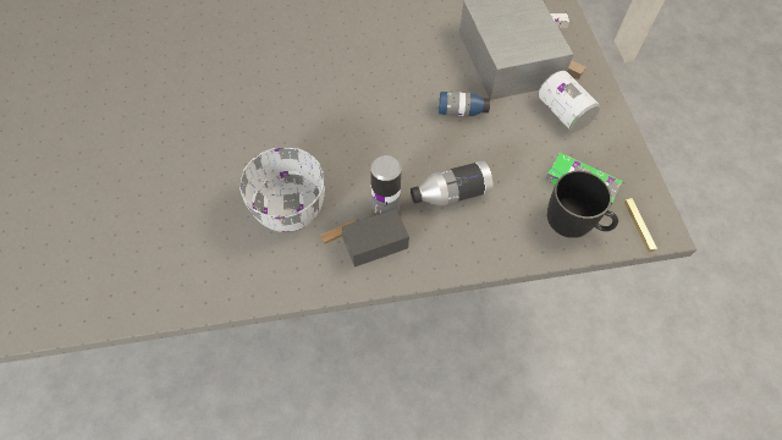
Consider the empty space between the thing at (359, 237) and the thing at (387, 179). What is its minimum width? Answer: 0.4 in
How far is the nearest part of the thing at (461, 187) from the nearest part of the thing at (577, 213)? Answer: 4.1 in
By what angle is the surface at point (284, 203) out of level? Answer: 0°
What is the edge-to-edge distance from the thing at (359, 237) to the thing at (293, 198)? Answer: 2.1 in
